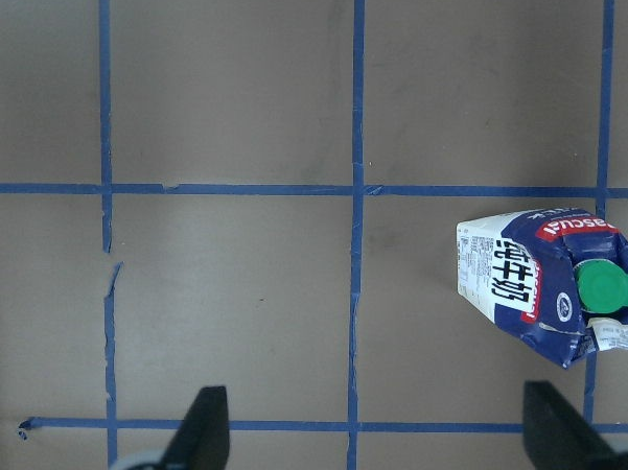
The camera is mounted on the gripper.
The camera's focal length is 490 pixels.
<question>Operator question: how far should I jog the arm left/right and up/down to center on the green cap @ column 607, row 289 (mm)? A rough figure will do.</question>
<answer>Move 148 mm to the right and 2 mm up.</answer>
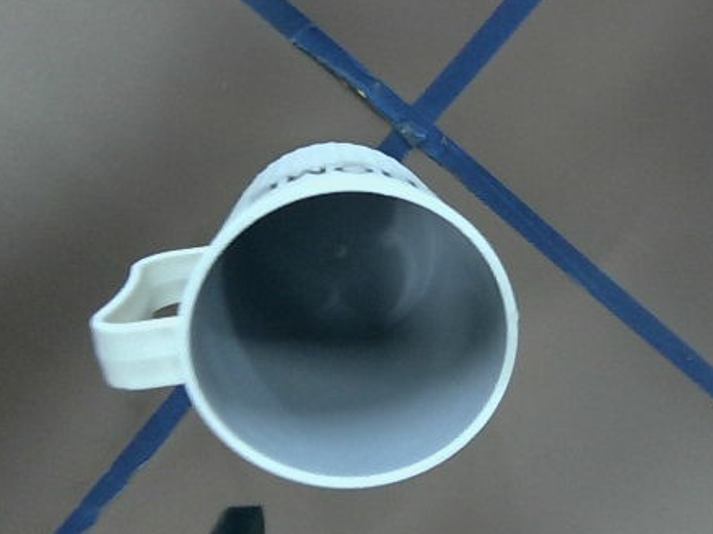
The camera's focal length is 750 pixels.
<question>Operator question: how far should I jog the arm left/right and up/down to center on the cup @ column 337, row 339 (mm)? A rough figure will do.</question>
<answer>Move 47 mm to the left and 13 mm up.</answer>
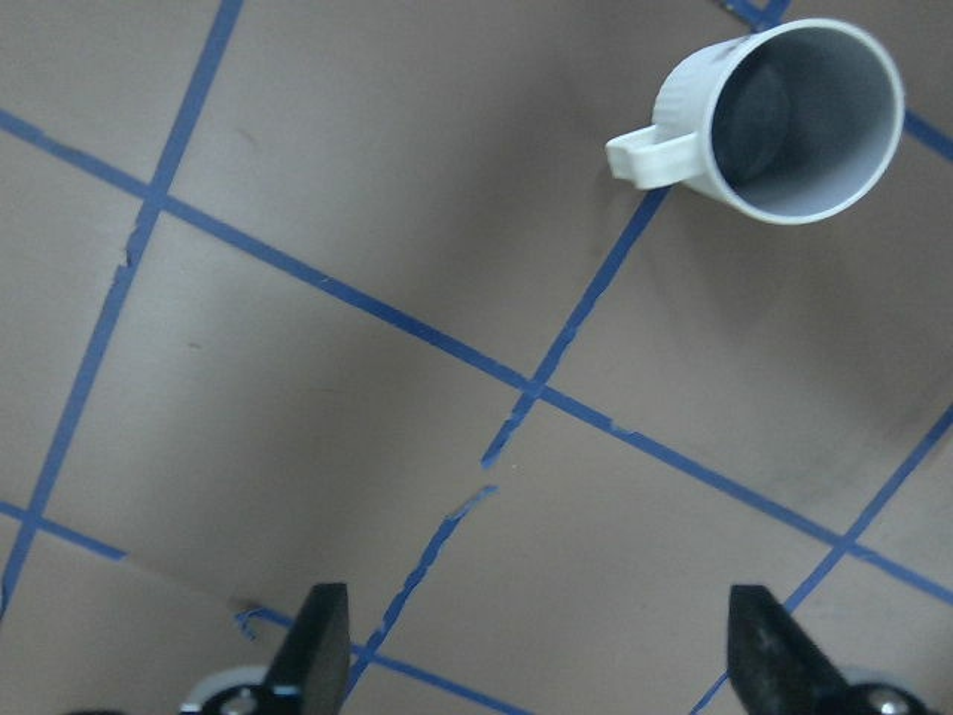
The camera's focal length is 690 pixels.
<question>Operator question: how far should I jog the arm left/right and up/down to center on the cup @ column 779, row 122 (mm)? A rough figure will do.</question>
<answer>Move 148 mm to the right and 161 mm up.</answer>
